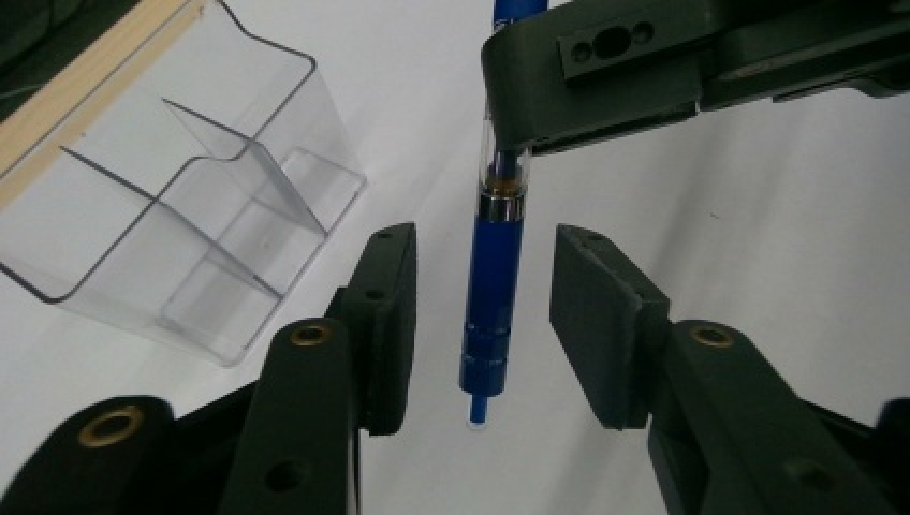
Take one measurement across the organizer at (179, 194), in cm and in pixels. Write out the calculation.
True size ≈ 12.8 cm
Opposite edges: (87, 313), (277, 46)
Apparent size = √((277 − 87)² + (313 − 46)²) = 328 px
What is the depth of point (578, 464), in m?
0.197
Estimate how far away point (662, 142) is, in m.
0.259
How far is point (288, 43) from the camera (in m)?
0.323
